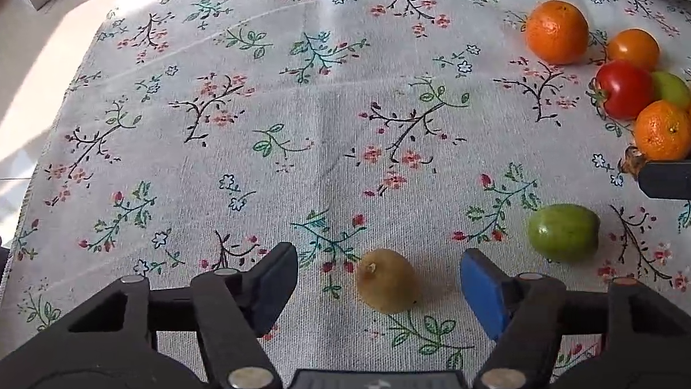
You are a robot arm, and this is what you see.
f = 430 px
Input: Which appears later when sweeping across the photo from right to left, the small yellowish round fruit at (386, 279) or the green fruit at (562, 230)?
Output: the small yellowish round fruit
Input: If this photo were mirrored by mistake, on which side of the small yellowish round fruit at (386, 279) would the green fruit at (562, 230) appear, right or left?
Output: left
